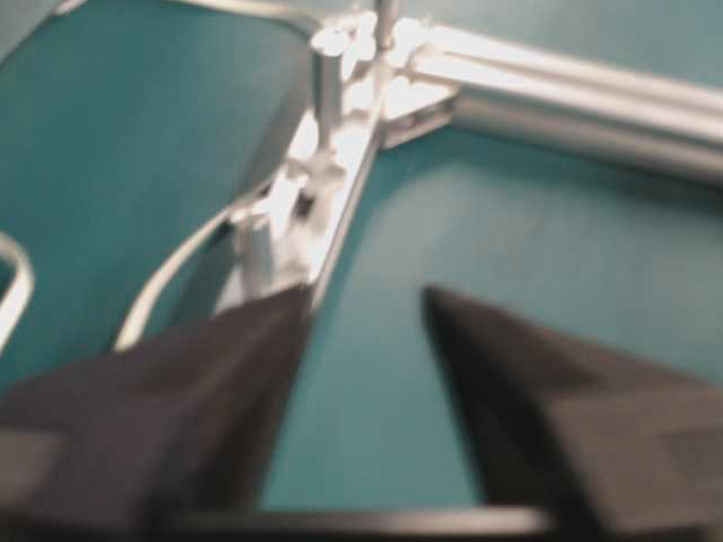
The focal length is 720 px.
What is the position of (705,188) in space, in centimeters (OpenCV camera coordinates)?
(15.9, -3.8, 33.6)

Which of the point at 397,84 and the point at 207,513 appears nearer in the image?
the point at 207,513

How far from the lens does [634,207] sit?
1.076 feet

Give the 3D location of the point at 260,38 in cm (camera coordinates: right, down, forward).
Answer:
(-5.3, -12.3, 38.0)

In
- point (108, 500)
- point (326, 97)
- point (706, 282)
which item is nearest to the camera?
point (108, 500)

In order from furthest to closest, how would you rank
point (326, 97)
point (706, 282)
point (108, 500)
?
1. point (706, 282)
2. point (326, 97)
3. point (108, 500)

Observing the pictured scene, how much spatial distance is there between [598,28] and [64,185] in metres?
0.29

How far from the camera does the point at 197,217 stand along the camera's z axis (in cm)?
31.3

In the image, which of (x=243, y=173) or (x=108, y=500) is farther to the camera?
(x=243, y=173)

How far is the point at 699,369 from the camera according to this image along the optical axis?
283 millimetres

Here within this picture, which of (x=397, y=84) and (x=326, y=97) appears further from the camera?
(x=397, y=84)

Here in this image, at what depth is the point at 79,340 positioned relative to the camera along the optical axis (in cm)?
27.6

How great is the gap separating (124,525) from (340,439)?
182mm

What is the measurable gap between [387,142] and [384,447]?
14.0 centimetres

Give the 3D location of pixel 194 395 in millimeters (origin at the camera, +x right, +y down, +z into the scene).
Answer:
(-21, 16, 91)

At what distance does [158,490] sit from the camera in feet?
0.28

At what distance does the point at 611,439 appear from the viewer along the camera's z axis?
0.295ft

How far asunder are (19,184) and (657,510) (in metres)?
0.30

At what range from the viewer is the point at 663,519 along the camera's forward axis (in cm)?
8.6

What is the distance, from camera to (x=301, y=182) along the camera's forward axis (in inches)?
11.12

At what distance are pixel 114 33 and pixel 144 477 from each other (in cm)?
34.2

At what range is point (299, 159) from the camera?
0.28 meters

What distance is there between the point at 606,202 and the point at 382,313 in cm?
11.9
